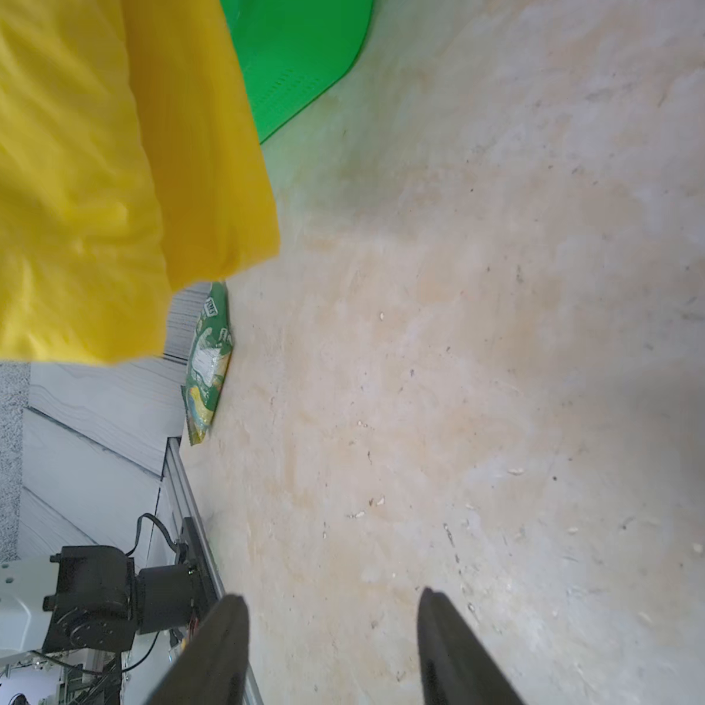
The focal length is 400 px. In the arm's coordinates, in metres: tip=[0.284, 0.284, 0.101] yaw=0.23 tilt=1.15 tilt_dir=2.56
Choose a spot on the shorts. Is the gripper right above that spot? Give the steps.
Shorts: pixel (71, 170)
Where the gripper would land: (560, 558)
Gap right in the image ≈ -0.044 m
Gap up in the image ≈ 0.109 m
Image right, in the arm's axes = (cos(yaw), sin(yaw)) = (cos(0.23), sin(0.23)) = (0.974, 0.228)
Image up, in the arm's axes = (-sin(yaw), cos(yaw)) = (-0.228, 0.974)
Move = gap right × image right + gap up × image up = -0.044 × (0.974, 0.228) + 0.109 × (-0.228, 0.974) = (-0.068, 0.096) m
New position = tip + move = (0.284, 0.284) + (-0.068, 0.096) = (0.216, 0.380) m
Distance to move = √((-0.068)² + 0.096²) = 0.118 m
Lined up (within 0.02 m)? 0.118 ≥ 0.02, so no
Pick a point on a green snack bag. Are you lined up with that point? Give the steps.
Green snack bag: pixel (211, 359)
Where the gripper would land: (560, 558)
Gap right in the image ≈ -0.379 m
Gap up in the image ≈ 0.152 m
Image right, in the arm's axes = (cos(yaw), sin(yaw)) = (cos(0.23), sin(0.23)) = (0.974, 0.228)
Image up, in the arm's axes = (-sin(yaw), cos(yaw)) = (-0.228, 0.974)
Move = gap right × image right + gap up × image up = -0.379 × (0.974, 0.228) + 0.152 × (-0.228, 0.974) = (-0.404, 0.062) m
New position = tip + move = (0.284, 0.284) + (-0.404, 0.062) = (-0.120, 0.346) m
Distance to move = √((-0.404)² + 0.062²) = 0.409 m
Lined up (within 0.02 m)? 0.409 ≥ 0.02, so no
